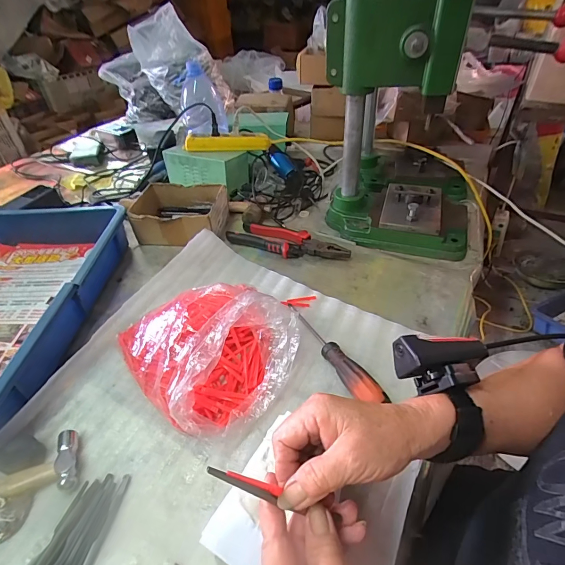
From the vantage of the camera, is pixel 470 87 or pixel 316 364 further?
pixel 470 87

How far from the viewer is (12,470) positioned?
14.86 inches

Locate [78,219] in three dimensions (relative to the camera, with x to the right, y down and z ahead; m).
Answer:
(-0.383, -0.119, 0.675)

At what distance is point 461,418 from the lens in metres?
0.260

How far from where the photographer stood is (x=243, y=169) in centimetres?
81.3

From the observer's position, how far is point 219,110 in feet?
2.818

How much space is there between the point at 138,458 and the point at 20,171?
0.947m

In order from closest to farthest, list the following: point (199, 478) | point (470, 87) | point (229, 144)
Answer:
point (199, 478)
point (229, 144)
point (470, 87)

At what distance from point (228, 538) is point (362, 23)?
64.0cm

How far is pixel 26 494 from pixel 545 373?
497 millimetres

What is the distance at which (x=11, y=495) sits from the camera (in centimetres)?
35.4

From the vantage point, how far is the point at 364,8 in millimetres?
498

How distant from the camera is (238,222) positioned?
28.51 inches

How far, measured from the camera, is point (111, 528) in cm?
34.1

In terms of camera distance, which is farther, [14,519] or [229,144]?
[229,144]

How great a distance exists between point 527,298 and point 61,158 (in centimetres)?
157.4

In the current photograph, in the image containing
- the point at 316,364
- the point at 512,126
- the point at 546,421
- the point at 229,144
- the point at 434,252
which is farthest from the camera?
the point at 512,126

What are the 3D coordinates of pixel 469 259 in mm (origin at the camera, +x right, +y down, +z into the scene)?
(327, -40, 631)

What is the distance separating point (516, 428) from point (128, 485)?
36.0 cm

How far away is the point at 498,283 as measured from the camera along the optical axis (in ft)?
4.150

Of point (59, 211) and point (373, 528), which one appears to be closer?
point (373, 528)

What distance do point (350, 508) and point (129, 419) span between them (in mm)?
284

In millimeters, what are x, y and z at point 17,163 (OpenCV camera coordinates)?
(-736, -329, 1001)
